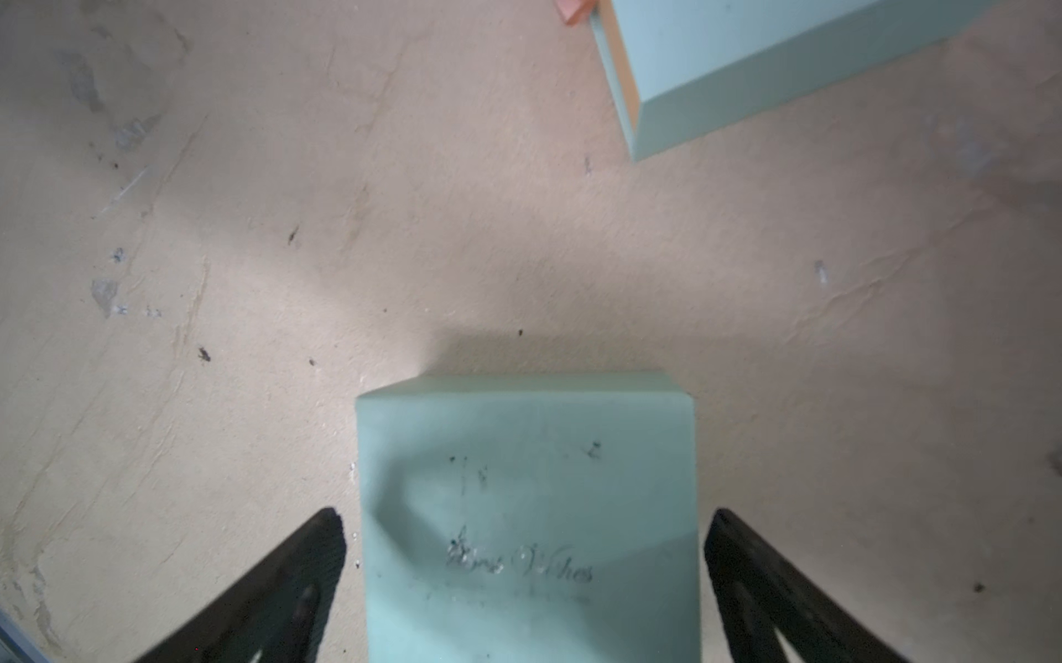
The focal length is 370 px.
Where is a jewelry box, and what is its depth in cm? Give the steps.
Pixel: (529, 459)
Edges: (363, 524), (697, 517)
Apparent size = √((697 - 363)² + (524 - 517)²) = 334 px
Real size ≈ 8.8 cm
Depth = focal length × real size / apparent size = 370 × 8.8 / 334 = 9.7 cm
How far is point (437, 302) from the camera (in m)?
0.14
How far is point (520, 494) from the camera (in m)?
0.10
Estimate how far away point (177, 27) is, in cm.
16.3
